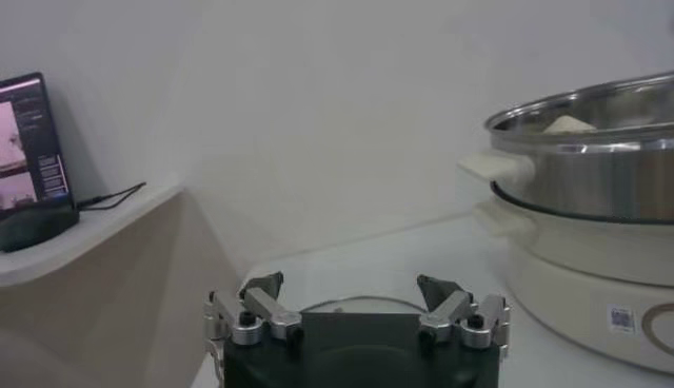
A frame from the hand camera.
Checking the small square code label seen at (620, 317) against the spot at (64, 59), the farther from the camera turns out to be the spot at (64, 59).
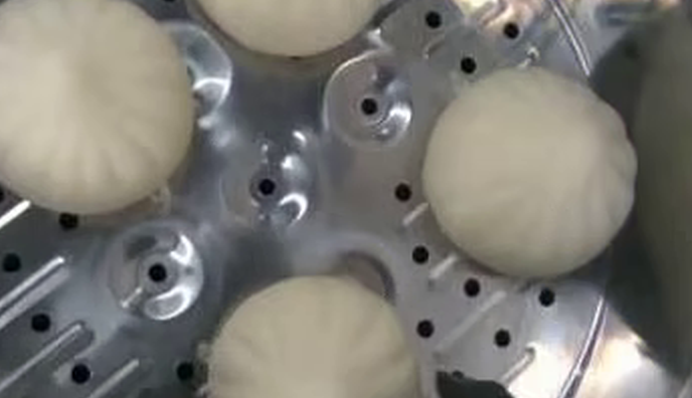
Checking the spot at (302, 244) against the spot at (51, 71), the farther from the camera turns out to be the spot at (302, 244).
